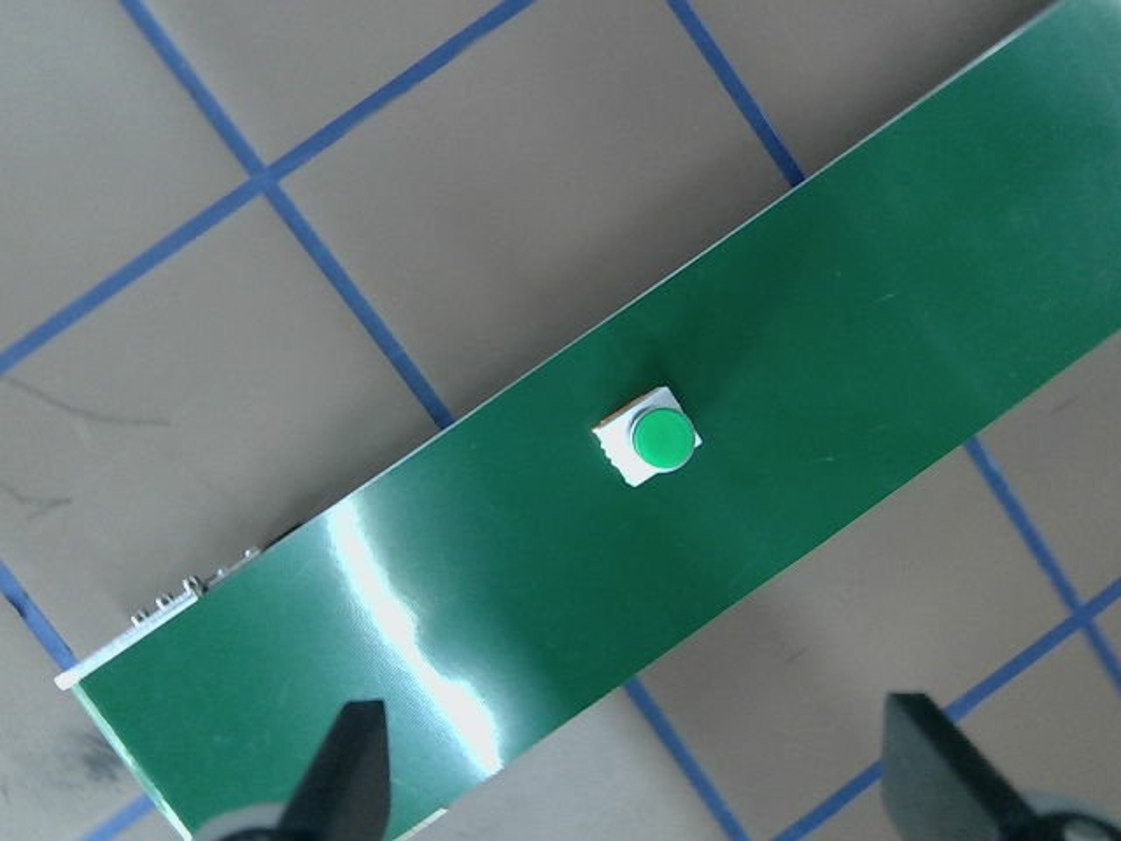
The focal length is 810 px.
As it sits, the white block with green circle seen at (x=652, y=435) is 3.2 centimeters tall.
